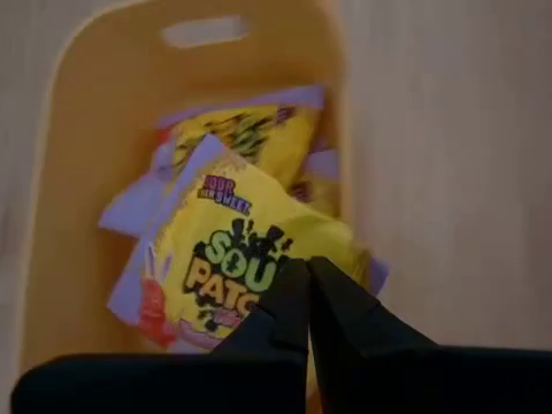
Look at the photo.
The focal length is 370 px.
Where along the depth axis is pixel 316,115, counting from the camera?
0.150 m

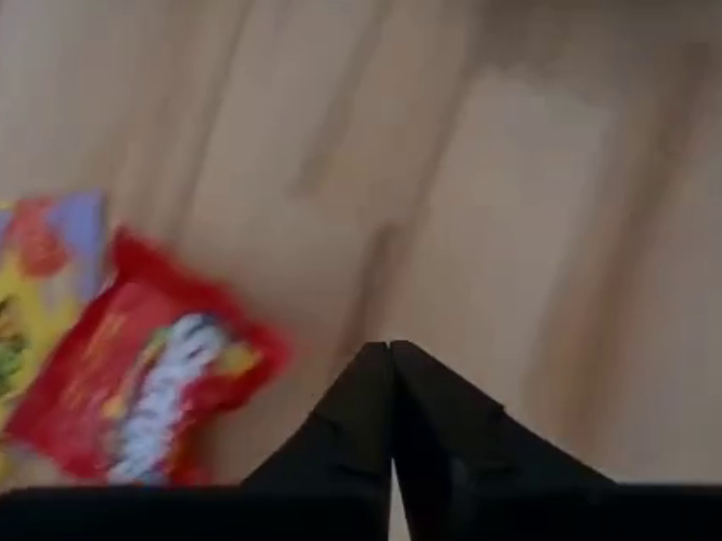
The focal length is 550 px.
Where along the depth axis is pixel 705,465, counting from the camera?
0.152 m

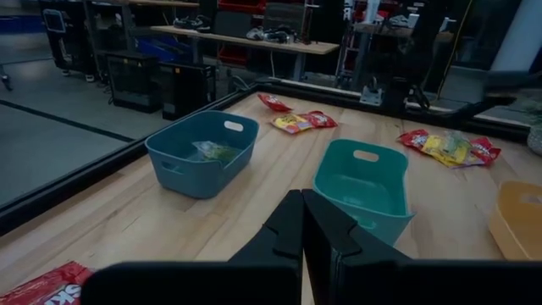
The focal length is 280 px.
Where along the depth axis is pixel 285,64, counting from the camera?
3.130 m

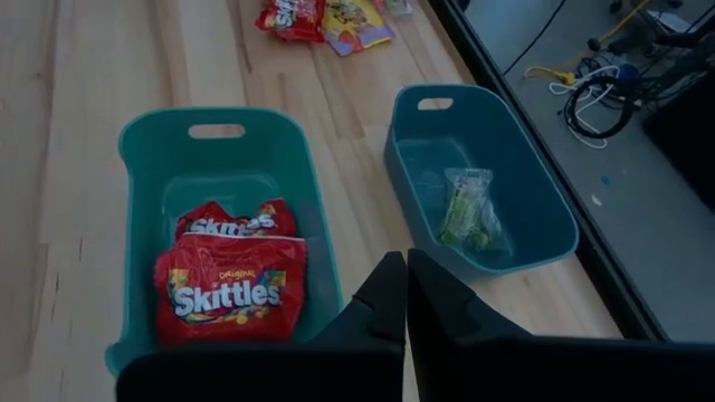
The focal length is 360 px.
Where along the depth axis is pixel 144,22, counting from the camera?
0.319 m

